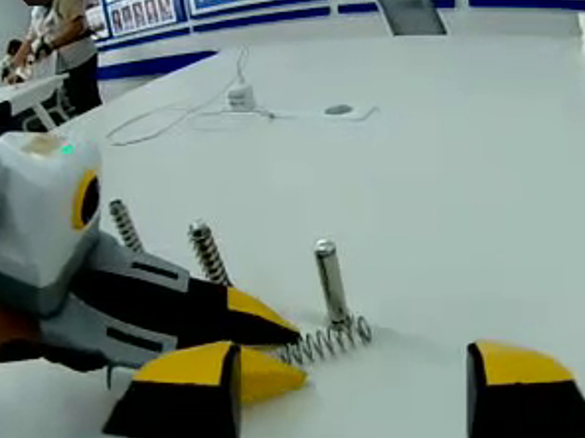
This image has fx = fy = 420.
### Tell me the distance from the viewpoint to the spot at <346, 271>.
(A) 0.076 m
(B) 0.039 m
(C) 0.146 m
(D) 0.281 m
(D)

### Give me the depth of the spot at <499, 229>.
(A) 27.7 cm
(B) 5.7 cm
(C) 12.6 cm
(A)

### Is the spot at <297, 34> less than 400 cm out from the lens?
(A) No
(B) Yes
(B)

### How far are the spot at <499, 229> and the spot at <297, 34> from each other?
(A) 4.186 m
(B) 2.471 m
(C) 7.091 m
(B)

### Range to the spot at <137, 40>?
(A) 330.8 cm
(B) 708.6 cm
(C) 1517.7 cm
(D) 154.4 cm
(A)

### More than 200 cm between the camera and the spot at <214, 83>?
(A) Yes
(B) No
(B)

